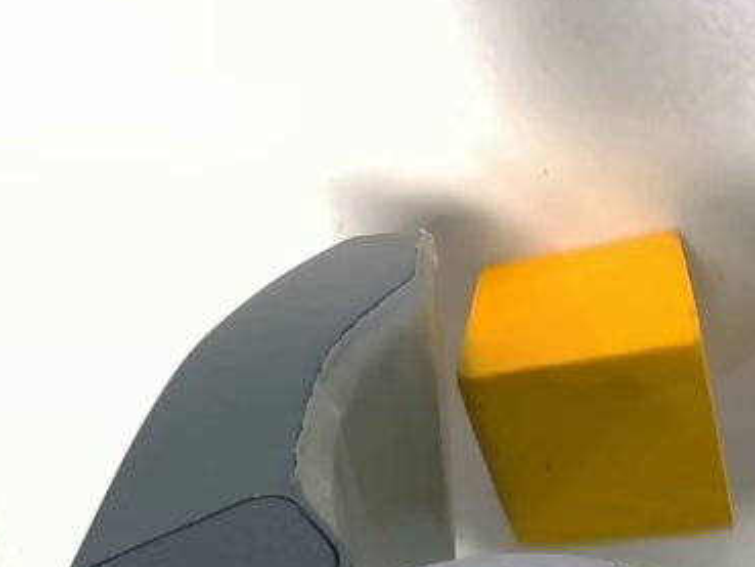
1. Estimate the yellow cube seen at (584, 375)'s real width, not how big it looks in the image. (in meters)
Maybe 0.04 meters.
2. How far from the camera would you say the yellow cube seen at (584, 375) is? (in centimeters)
The camera is 12 centimeters from the yellow cube seen at (584, 375).
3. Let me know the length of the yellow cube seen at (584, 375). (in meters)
I'd guess 0.05 meters.
